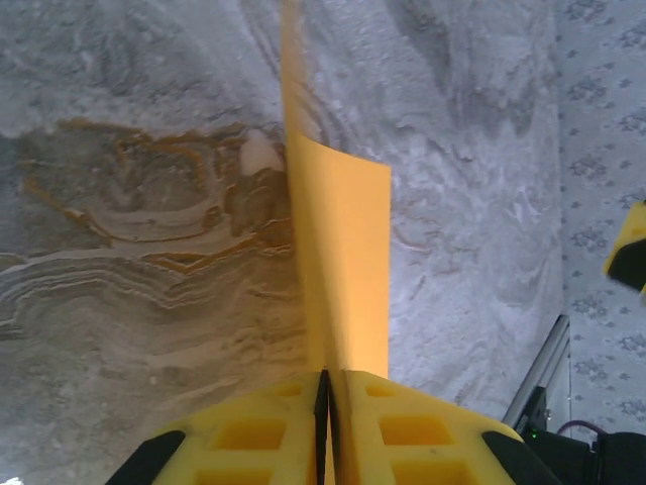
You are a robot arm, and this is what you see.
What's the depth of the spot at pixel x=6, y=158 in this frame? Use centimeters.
9.7 cm

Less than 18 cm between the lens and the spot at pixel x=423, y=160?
no

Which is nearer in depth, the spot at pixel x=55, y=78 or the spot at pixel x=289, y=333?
the spot at pixel x=55, y=78

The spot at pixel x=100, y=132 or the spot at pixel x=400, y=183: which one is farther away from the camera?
the spot at pixel x=400, y=183

